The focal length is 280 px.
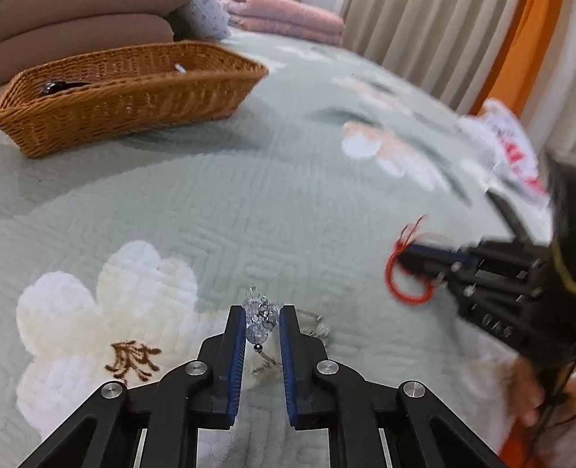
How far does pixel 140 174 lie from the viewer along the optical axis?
0.632 feet

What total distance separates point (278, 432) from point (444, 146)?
560 mm

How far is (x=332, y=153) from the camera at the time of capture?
0.296 m

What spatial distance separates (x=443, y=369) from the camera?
0.496 ft

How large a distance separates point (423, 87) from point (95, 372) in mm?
1981

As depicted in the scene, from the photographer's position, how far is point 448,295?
7.85 inches

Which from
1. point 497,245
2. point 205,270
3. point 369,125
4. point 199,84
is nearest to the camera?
point 205,270

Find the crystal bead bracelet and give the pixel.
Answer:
(257,317)

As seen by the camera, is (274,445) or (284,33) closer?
(274,445)

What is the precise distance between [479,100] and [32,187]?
74.43 inches

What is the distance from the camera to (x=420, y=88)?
150.1 centimetres

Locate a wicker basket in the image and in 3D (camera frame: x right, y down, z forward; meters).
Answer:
(126, 109), at (-0.138, -0.111, 0.196)

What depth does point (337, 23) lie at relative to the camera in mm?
1171

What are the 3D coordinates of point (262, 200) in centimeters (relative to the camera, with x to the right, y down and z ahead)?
(-1.9, -2.5, 21.0)

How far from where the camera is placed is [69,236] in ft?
0.454

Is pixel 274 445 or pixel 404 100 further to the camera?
pixel 404 100

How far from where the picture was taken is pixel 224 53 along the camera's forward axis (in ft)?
0.998

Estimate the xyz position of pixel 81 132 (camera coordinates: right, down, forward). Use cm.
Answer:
(-18.1, -9.3, 18.6)

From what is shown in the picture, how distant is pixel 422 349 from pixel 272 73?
1.719ft
